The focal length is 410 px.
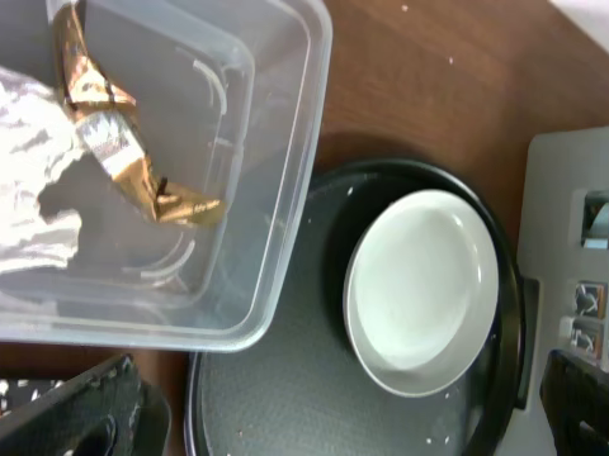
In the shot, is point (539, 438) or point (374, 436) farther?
point (539, 438)

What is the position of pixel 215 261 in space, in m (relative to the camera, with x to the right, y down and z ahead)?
(-0.060, 0.023, 0.287)

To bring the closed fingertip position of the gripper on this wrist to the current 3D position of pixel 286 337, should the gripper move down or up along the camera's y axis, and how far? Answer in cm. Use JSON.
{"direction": "down", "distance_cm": 5.2}

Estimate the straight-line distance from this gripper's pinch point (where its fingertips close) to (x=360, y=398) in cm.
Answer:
29.1

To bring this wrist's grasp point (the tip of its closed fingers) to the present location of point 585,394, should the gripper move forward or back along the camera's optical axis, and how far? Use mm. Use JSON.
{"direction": "back", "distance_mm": 21}

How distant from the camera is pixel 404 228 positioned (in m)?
0.374

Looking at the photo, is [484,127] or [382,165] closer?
[382,165]

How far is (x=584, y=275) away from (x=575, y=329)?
0.190 feet

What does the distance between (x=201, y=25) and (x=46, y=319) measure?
0.661 ft

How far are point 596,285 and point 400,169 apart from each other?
0.238 m

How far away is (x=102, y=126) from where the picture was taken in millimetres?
229

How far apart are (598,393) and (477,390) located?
410mm

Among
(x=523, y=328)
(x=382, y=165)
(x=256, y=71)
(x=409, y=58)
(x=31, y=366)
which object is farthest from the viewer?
(x=523, y=328)

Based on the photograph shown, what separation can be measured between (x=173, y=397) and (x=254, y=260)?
13.3cm

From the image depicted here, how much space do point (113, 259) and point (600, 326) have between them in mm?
431

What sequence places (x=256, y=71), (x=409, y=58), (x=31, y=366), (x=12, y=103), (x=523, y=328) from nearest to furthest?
1. (x=12, y=103)
2. (x=31, y=366)
3. (x=256, y=71)
4. (x=409, y=58)
5. (x=523, y=328)

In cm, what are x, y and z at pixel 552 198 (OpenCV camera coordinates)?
(28.0, -3.4, 43.8)

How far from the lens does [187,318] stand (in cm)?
27.1

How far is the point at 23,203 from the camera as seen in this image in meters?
0.224

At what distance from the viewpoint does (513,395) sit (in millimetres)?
427

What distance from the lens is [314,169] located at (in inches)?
13.22

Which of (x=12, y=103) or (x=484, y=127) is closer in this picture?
(x=12, y=103)

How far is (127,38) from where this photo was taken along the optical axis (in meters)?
0.267

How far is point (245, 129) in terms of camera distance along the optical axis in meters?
0.295

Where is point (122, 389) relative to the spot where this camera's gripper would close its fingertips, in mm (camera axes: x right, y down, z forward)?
(-47, 1, -3)

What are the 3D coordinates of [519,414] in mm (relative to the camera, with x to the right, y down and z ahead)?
(234, 205, 425)

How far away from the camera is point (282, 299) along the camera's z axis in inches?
12.67
